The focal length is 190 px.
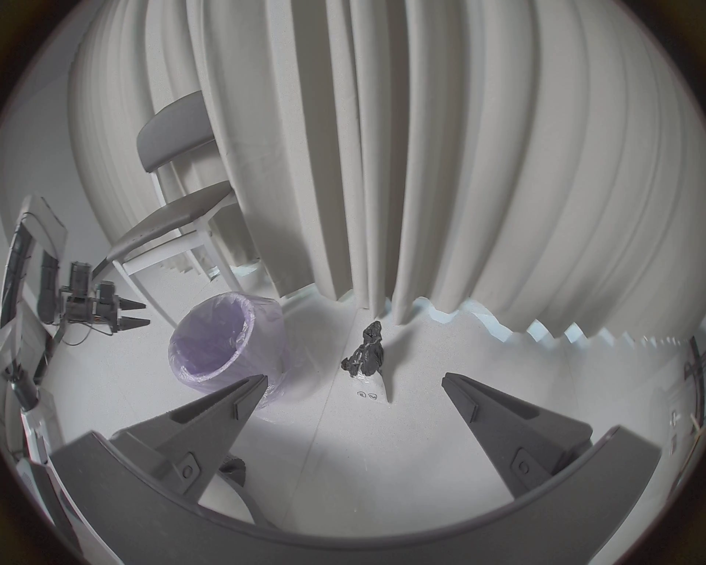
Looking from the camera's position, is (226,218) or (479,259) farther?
(226,218)

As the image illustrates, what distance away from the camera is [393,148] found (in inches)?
11.89

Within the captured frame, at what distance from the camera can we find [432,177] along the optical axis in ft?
0.996

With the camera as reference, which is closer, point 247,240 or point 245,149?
point 245,149

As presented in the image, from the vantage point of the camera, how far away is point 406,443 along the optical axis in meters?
0.362

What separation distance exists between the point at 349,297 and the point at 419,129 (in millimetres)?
575

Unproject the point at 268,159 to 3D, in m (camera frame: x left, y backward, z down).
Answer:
(0.216, -0.413, -0.317)

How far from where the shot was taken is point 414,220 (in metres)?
0.338

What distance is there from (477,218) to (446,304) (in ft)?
0.935

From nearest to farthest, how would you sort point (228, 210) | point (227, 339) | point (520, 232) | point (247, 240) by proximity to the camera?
point (520, 232) < point (227, 339) < point (228, 210) < point (247, 240)

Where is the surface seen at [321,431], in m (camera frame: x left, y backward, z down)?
(0.077, -0.397, 0.371)

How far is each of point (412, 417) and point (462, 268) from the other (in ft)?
1.326

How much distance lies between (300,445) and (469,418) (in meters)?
0.491

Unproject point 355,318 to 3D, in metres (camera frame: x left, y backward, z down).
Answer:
(-0.010, -0.648, 0.123)

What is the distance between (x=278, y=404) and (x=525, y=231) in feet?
2.551

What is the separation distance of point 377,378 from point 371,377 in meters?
0.022

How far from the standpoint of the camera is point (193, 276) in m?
0.905

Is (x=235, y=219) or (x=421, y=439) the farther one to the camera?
(x=235, y=219)

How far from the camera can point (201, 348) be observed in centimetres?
38.3

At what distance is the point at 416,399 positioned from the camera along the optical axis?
1.442ft

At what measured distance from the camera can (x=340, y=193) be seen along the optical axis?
44.7 centimetres

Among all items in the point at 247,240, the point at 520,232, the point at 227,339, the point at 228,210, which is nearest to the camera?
the point at 520,232

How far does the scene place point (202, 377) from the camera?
0.269 metres
